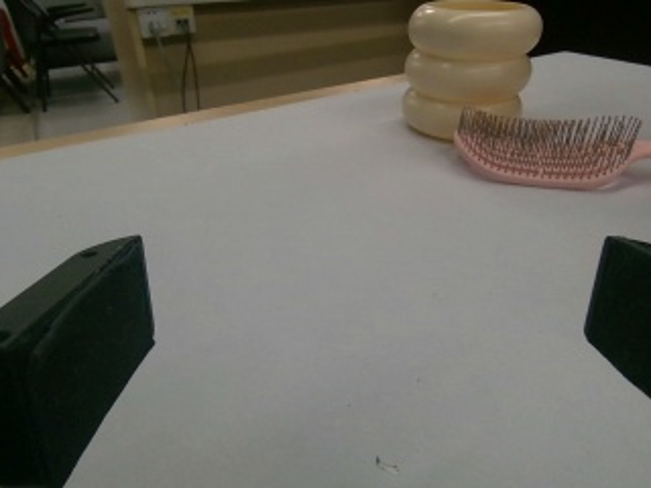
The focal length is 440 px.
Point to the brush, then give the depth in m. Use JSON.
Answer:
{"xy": [550, 153], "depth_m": 0.317}

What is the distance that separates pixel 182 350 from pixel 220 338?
1.7cm

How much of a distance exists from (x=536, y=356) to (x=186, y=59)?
5.045 feet

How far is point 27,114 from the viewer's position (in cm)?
267.0

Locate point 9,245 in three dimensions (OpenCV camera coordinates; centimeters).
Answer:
(-18.6, 0.1, 25.6)

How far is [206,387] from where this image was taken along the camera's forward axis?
171mm

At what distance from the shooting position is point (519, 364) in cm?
17.9

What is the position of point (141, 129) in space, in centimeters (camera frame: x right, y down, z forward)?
(-19.4, -12.1, 46.1)

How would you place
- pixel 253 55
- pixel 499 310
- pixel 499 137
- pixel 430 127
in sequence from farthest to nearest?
pixel 253 55
pixel 430 127
pixel 499 137
pixel 499 310

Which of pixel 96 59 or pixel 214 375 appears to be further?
pixel 96 59

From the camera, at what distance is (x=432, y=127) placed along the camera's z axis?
37.1cm

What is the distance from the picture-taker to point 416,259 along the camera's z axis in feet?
0.79

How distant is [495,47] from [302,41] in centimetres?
145.0

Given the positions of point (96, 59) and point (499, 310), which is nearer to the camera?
point (499, 310)

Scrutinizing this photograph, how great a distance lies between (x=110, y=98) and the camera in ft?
9.48

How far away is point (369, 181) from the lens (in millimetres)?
320

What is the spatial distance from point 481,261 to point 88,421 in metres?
0.21

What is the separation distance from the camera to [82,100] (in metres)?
2.88
